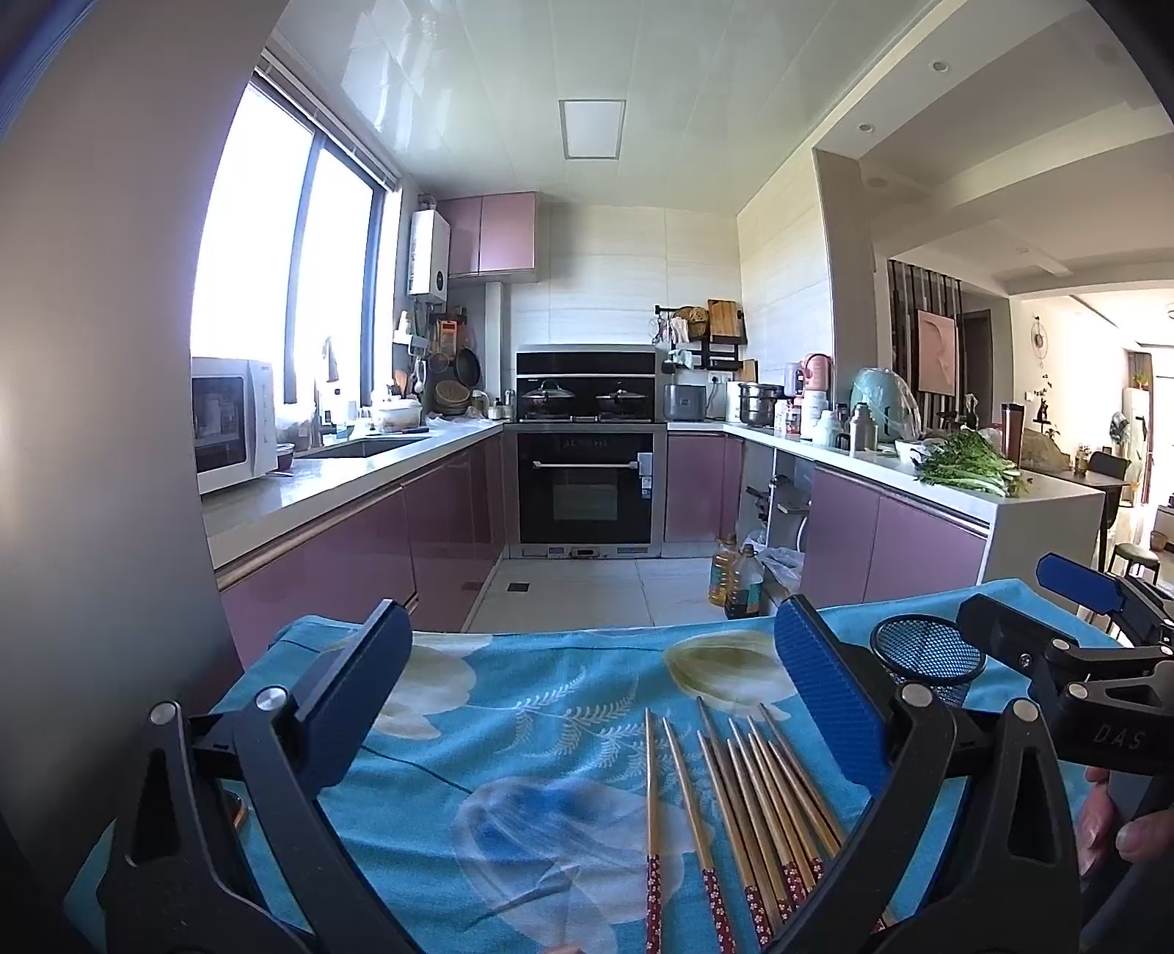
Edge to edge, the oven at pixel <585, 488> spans 903 mm.
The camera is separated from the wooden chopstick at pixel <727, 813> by 211 mm.
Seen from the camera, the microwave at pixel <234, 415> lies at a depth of 664 mm.
